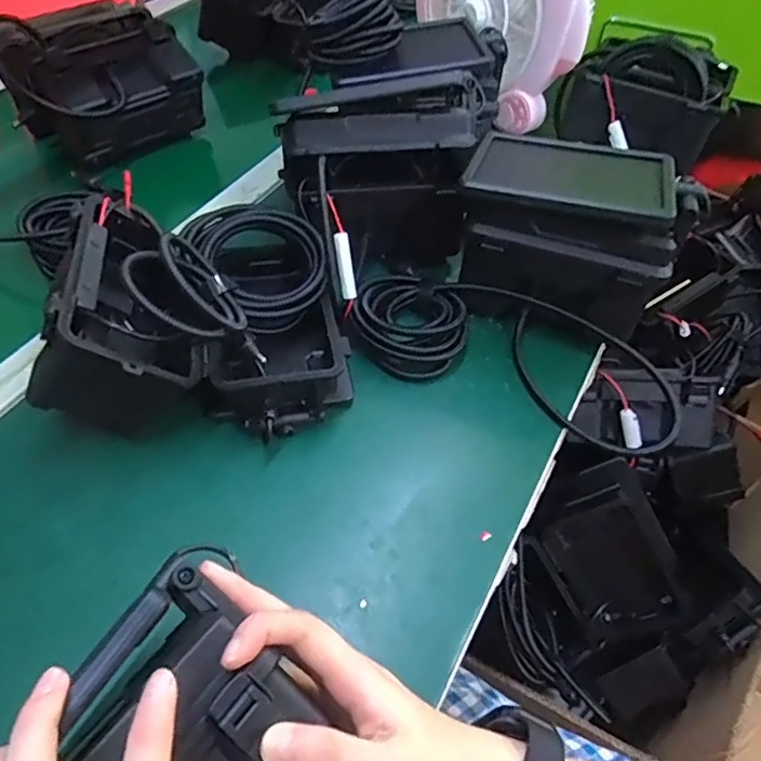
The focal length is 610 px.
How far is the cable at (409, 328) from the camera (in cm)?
55.3
